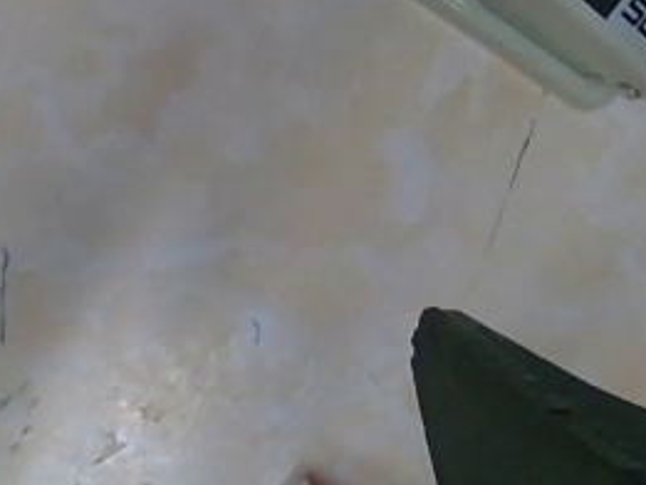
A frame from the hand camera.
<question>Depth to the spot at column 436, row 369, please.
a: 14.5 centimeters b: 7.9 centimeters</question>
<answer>a</answer>
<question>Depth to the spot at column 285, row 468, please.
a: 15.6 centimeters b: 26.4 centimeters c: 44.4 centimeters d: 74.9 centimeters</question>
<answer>b</answer>
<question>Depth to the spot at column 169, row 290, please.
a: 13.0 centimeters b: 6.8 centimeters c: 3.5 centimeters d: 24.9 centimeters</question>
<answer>d</answer>
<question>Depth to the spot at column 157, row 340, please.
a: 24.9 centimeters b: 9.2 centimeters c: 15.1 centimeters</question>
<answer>a</answer>
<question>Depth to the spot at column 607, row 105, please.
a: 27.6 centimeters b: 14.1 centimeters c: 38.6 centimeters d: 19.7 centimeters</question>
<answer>a</answer>
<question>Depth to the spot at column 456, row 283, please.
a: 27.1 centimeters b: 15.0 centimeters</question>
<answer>a</answer>
